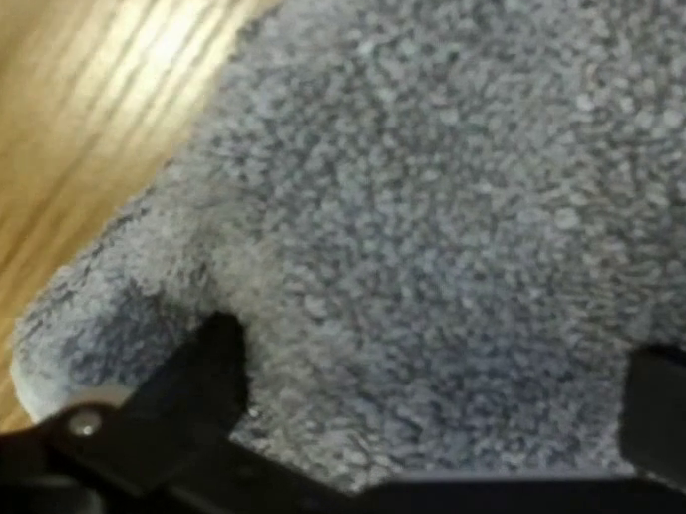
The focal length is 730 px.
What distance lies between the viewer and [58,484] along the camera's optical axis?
0.095 m

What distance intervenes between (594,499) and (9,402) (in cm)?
15.1

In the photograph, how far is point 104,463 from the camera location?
0.323ft

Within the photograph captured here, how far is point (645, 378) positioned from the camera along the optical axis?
5.30 inches

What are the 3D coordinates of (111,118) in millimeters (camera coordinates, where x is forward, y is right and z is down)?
(156, -51, -30)

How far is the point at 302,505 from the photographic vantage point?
0.083 meters

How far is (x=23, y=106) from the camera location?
0.523 ft

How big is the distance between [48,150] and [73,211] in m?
0.015

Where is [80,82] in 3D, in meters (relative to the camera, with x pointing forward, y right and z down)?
(0.155, -0.057, -0.038)

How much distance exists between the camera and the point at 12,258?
173 millimetres

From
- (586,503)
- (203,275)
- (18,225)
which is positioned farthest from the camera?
(18,225)

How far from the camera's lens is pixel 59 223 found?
0.552ft

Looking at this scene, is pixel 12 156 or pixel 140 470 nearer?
pixel 140 470

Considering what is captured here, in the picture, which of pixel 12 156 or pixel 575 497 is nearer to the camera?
pixel 575 497

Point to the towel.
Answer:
(509,122)

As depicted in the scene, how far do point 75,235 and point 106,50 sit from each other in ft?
0.146

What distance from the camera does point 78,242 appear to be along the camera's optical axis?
0.170 meters

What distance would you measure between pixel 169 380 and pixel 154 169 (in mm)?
59
